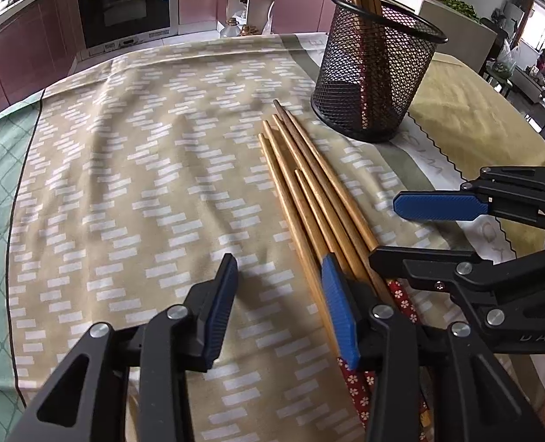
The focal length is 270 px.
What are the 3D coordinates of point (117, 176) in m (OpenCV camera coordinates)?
(-0.101, -0.026, 0.152)

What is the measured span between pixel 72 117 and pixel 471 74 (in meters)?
0.629

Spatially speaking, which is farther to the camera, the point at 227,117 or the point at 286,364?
the point at 227,117

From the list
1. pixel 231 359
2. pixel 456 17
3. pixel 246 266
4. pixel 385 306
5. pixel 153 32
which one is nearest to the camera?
pixel 385 306

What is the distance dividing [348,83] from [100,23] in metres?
2.393

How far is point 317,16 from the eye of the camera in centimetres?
83.4

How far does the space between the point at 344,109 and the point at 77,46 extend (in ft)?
8.026

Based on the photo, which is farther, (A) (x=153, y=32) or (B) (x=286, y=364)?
(A) (x=153, y=32)

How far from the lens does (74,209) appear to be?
0.135 metres

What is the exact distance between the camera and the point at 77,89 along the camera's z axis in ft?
0.623

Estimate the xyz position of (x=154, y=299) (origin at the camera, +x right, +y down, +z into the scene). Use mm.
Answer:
(-57, 39, 119)

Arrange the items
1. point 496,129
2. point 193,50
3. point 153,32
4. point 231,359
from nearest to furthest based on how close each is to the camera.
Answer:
1. point 231,359
2. point 193,50
3. point 496,129
4. point 153,32

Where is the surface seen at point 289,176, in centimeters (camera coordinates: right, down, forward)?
(1.1, -2.7, 16.4)

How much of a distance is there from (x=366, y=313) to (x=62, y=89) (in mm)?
309

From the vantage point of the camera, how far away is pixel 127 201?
144mm

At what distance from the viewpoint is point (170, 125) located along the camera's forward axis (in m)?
0.180

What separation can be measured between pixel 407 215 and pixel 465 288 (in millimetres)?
78

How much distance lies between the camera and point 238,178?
0.164 metres

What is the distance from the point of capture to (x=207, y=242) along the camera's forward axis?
13.9 centimetres

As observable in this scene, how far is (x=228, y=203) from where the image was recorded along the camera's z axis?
0.503 feet

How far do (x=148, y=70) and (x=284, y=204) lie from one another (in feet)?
0.629

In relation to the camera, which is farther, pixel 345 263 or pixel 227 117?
pixel 227 117

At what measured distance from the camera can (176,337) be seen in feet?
0.245
